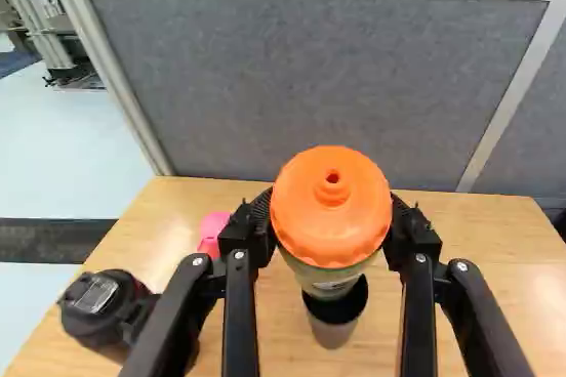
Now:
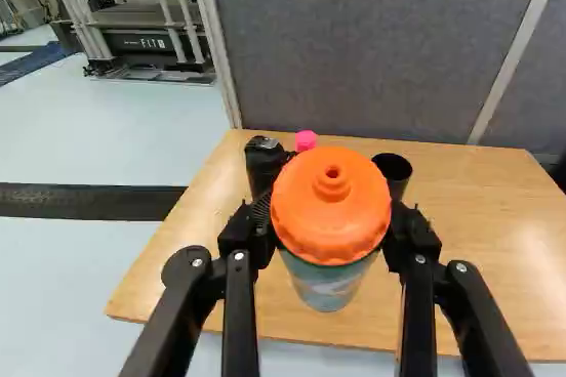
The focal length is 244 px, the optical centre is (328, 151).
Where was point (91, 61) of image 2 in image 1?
[51, 71]
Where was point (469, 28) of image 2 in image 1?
[457, 50]
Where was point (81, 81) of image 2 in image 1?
[41, 92]
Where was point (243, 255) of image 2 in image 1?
on the gripper
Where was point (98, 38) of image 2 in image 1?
[56, 45]
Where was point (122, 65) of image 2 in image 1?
[86, 72]
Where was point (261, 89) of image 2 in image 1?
[187, 129]
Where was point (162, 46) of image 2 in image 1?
hidden
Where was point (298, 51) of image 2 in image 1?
[226, 82]
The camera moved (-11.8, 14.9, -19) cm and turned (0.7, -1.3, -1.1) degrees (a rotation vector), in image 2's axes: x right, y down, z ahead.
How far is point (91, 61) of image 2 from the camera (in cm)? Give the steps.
Same point in image 1: (51, 71)
Lens distortion: too large to triangulate
Estimated depth: about 266.5 cm
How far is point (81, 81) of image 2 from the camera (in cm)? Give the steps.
Same point in image 1: (41, 92)
Lens distortion: too large to triangulate
Estimated depth: about 271.9 cm
